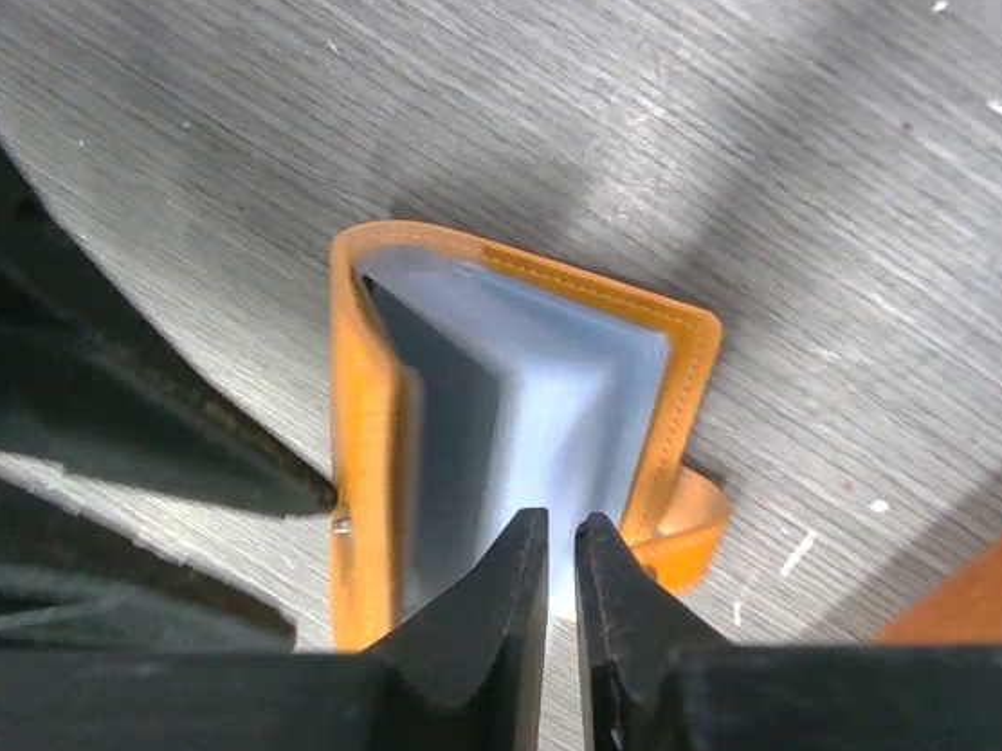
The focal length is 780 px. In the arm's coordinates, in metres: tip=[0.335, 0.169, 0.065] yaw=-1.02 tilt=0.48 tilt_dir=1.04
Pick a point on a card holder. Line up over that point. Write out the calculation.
Card holder: at (521, 370)
Going straight down, the gripper lands at: (585, 467)
Gap right in the picture ~ -0.011 m
Gap up in the picture ~ 0.024 m
Picture right, in the arm's axes = (cos(yaw), sin(yaw)) = (cos(-1.02), sin(-1.02)) = (0.523, -0.852)
Picture up, in the arm's axes = (-sin(yaw), cos(yaw)) = (0.852, 0.523)
Move = gap right * picture right + gap up * picture up = -0.011 * (0.523, -0.852) + 0.024 * (0.852, 0.523) = (0.015, 0.022) m
New position = tip + move = (0.335, 0.169) + (0.015, 0.022) = (0.350, 0.191) m
Distance to move = sqrt(0.015**2 + 0.022**2) = 0.027 m
Lined up before moving (within 0.02 m)? 0.027 >= 0.02, so no
